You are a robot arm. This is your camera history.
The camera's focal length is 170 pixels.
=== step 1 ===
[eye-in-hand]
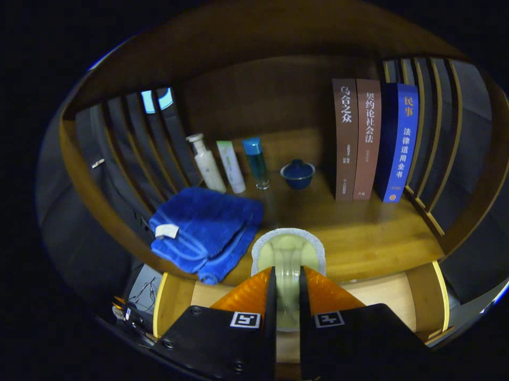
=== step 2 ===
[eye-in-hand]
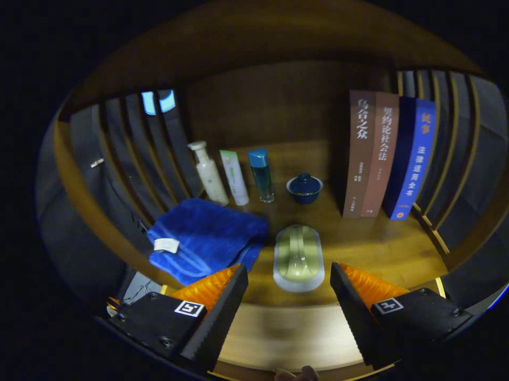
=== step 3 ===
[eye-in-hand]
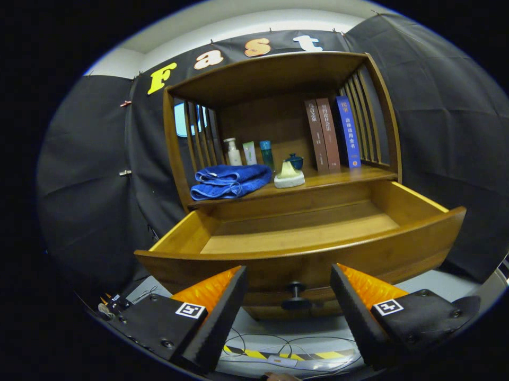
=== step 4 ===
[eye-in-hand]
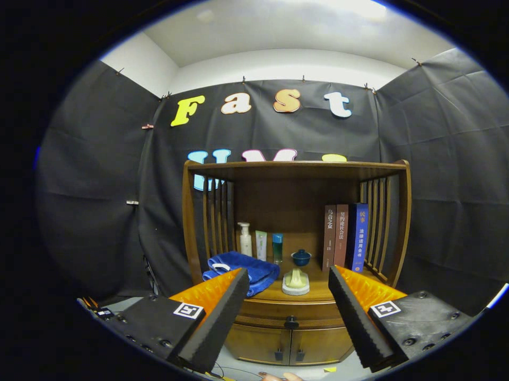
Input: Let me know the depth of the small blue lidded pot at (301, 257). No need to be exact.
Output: It's roughly 0.55m from the lens.
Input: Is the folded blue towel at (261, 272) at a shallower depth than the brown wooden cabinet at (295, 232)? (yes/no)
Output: yes
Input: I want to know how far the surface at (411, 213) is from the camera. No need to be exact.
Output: Approximately 0.66m.
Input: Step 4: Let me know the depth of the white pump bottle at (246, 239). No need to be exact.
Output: Somewhere near 0.63m.
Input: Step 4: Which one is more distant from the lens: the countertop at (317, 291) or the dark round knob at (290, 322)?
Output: Looks like the countertop.
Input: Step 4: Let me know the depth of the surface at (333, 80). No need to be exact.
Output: The camera is 1.24m from the surface at (333, 80).
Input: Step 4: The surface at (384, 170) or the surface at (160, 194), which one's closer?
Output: The surface at (384, 170), I think.
